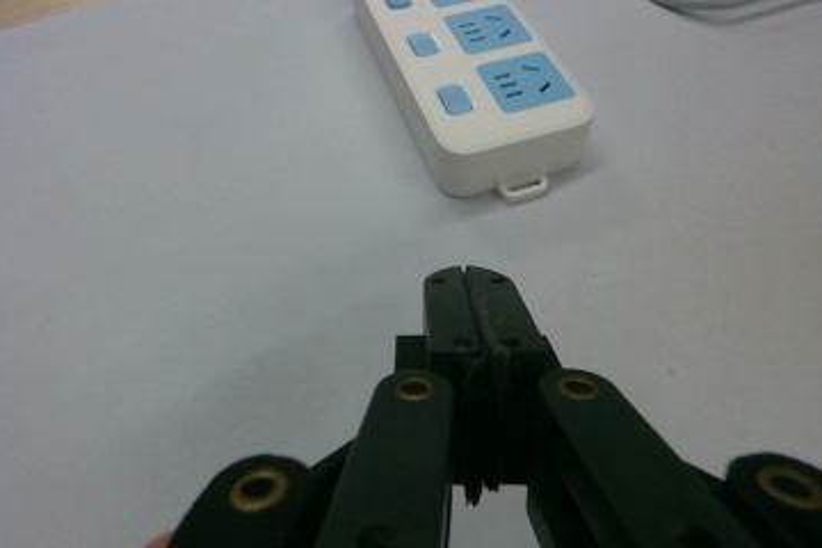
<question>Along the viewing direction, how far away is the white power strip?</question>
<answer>8.3 inches</answer>
